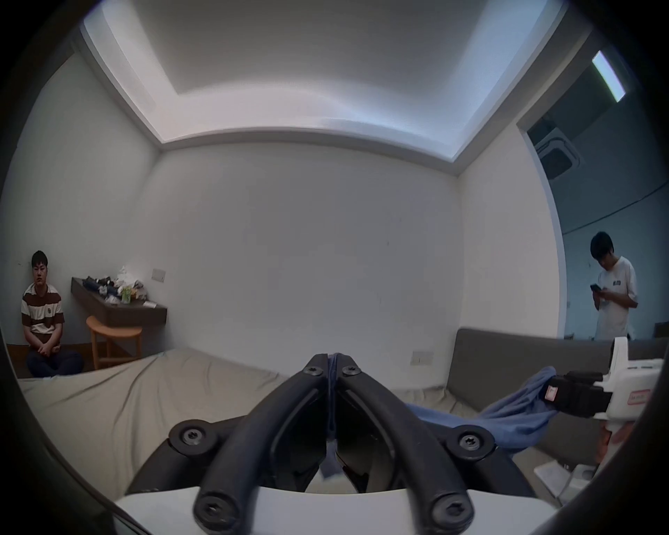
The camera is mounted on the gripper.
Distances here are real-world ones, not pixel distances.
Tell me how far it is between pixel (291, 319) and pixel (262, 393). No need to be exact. 0.5 m
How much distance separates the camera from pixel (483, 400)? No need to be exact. 0.8 m
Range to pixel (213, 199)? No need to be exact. 1.4 m
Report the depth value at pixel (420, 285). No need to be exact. 1.3 m
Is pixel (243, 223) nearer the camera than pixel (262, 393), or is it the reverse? Pixel (262, 393)
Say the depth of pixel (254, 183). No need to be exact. 1.4 m
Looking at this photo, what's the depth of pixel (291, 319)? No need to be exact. 1.3 m
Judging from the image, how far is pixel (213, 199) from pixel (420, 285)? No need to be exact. 1.8 m
